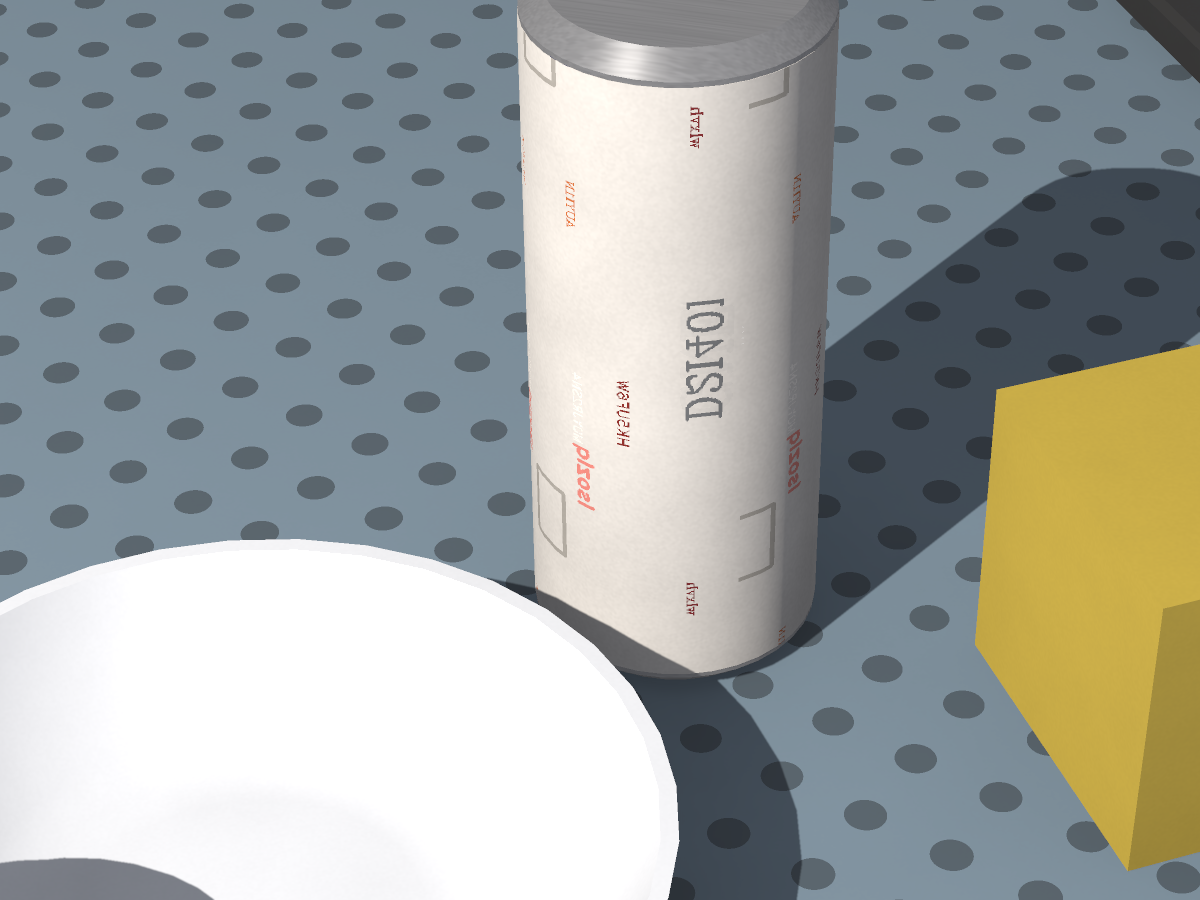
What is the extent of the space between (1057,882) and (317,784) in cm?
13.0

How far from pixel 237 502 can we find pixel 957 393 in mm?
151

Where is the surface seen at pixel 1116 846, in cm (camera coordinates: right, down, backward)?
(8.9, 6.8, -52.1)

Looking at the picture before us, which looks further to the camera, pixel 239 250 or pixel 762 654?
pixel 239 250

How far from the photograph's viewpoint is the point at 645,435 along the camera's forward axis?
0.519 m

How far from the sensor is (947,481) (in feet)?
1.983

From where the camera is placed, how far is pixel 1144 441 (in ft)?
1.695

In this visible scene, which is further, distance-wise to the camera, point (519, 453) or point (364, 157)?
point (364, 157)

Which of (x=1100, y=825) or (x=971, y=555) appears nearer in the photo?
(x=1100, y=825)

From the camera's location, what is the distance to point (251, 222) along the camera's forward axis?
0.682 metres

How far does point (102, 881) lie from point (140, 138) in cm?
24.7

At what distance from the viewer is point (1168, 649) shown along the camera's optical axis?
488 mm

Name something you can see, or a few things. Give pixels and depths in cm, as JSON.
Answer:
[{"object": "can", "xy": [677, 319], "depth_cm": 50.4}]

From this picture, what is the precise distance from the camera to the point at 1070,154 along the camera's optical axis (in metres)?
0.701

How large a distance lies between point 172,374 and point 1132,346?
203 millimetres

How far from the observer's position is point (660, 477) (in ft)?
1.720

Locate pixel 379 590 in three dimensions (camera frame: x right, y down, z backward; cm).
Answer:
(-4.0, 2.5, -54.2)

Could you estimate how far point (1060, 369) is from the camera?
0.634 meters
